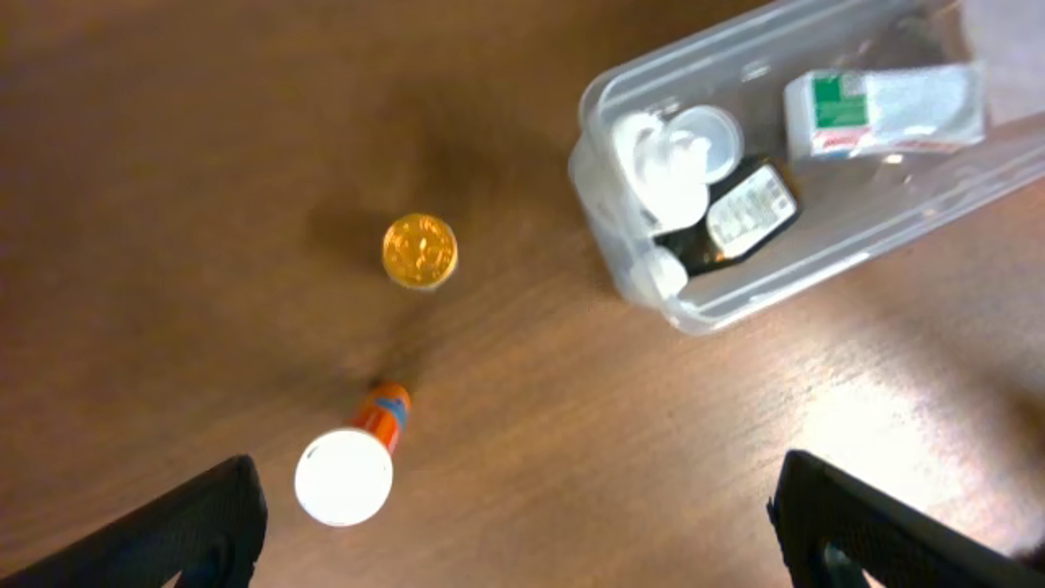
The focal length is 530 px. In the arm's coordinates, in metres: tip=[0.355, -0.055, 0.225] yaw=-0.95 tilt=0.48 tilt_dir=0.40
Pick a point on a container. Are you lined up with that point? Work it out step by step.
Container: at (879, 198)
Going straight down, the gripper lands at: (478, 352)
Offset right in the image ≈ 0.279 m
Offset up in the image ≈ 0.109 m
Image right, in the arm's axes = (cos(yaw), sin(yaw)) = (cos(-0.95), sin(-0.95)) = (0.582, -0.813)
Image up, in the arm's axes = (-sin(yaw), cos(yaw)) = (0.813, 0.582)
Move = offset right * image right + offset up * image up = 0.279 * (0.582, -0.813) + 0.109 * (0.813, 0.582) = (0.251, -0.163) m
Goal = tip + move = (0.355, -0.055) + (0.251, -0.163) = (0.606, -0.218) m
Distance to move = sqrt(0.251^2 + (-0.163)^2) = 0.299 m
Lined up (within 0.02 m)? 0.299 >= 0.02, so no
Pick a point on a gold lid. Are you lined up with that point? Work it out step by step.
Gold lid: at (418, 253)
Going straight down, the gripper lands at: (478, 352)
Offset right in the image ≈ -0.034 m
Offset up in the image ≈ 0.057 m
Image right, in the arm's axes = (cos(yaw), sin(yaw)) = (cos(-0.95), sin(-0.95)) = (0.582, -0.813)
Image up, in the arm's axes = (-sin(yaw), cos(yaw)) = (0.813, 0.582)
Move = offset right * image right + offset up * image up = -0.034 * (0.582, -0.813) + 0.057 * (0.813, 0.582) = (0.027, 0.061) m
Goal = tip + move = (0.355, -0.055) + (0.027, 0.061) = (0.382, 0.006) m
Distance to move = sqrt(0.027^2 + 0.061^2) = 0.067 m
Lined up (within 0.02 m)? 0.067 >= 0.02, so no
